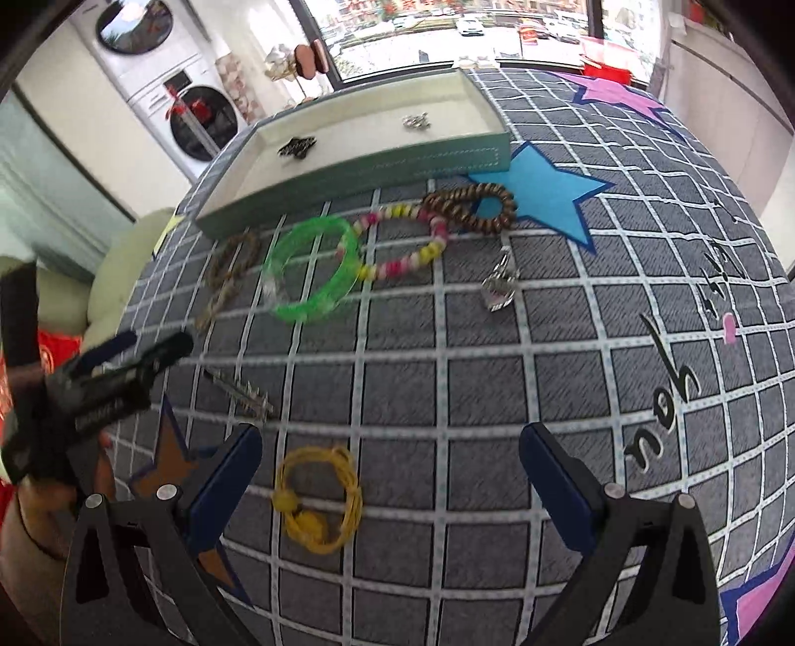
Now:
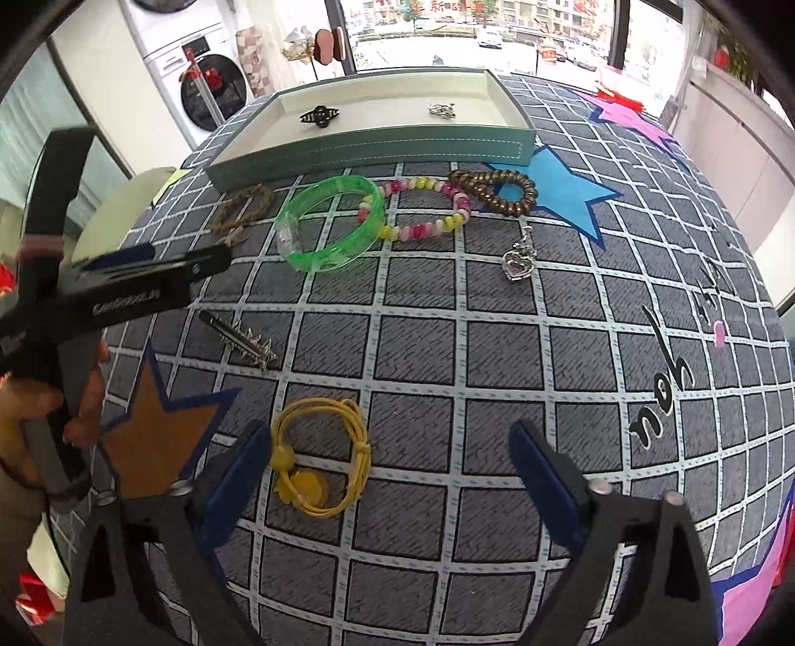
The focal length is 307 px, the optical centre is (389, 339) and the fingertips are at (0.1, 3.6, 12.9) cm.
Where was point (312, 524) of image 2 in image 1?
[318, 557]
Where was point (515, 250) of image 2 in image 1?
[495, 274]
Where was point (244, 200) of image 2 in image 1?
[234, 248]
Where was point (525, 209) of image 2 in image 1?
[505, 224]
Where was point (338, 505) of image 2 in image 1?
[337, 540]
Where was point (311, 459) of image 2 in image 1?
[312, 501]
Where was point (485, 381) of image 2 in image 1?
[467, 420]
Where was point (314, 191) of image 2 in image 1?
[294, 236]
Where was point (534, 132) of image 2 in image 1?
[510, 133]
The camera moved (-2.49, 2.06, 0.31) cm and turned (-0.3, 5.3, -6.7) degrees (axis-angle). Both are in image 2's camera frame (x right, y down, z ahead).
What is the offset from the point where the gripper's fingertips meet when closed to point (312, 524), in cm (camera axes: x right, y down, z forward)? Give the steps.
Same point in image 1: (318, 557)
Lens distortion: too large to triangulate
Estimated depth: about 11.4 cm
Right of the camera: about -3.4 cm
Down from the camera: about 8.2 cm
From the fingertips = (right, down, depth) - fingertips = (-3.4, 8.2, 11.4) - (0.1, 3.6, 12.9) = (-3.5, 4.6, -1.5) cm
Between the fingers? no
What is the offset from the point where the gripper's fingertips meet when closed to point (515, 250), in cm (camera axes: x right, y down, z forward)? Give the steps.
Same point in image 1: (495, 274)
Lens distortion: too large to triangulate
Estimated depth: about 16.1 cm
Right of the camera: about 7.3 cm
Down from the camera: about -5.1 cm
From the fingertips = (right, down, depth) - fingertips = (7.3, -5.1, 16.1) - (0.1, 3.6, 12.9) = (7.2, -8.7, 3.2) cm
Between the fingers? no
